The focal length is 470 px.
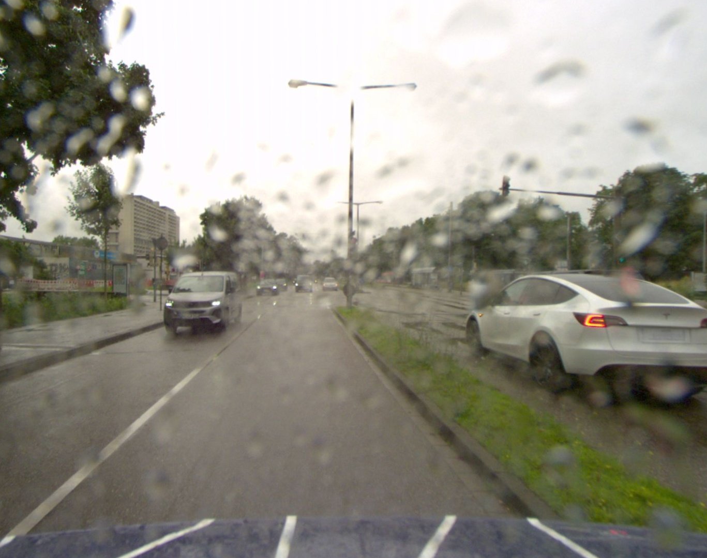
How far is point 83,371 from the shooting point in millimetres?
8099

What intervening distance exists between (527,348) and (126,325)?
12735 mm

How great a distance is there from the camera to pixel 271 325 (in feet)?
52.2

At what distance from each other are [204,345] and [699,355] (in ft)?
31.1

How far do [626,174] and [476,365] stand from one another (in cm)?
7731

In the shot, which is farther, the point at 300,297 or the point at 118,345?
the point at 300,297

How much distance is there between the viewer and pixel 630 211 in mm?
74206

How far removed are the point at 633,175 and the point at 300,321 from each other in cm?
7114

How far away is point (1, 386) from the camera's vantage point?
6.80m

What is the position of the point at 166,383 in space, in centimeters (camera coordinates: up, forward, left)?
(-170, 727, 310)

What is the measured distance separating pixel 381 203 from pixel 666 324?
4983 cm

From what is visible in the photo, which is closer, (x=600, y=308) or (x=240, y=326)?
(x=600, y=308)

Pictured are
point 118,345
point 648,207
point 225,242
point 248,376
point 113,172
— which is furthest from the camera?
point 648,207

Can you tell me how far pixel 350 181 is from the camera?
20648mm

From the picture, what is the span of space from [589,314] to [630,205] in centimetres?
7726

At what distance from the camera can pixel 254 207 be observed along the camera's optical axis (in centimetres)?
5710

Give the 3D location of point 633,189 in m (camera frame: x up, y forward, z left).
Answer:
(12.60, 72.97, -38.55)

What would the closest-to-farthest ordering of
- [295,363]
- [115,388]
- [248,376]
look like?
[115,388]
[248,376]
[295,363]

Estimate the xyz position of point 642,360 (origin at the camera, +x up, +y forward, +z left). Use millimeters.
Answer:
(-896, 5617, -3061)

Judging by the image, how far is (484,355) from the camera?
910 centimetres

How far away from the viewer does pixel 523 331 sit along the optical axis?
7.44 m

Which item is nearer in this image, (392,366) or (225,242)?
(392,366)

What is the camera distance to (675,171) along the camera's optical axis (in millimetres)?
75706
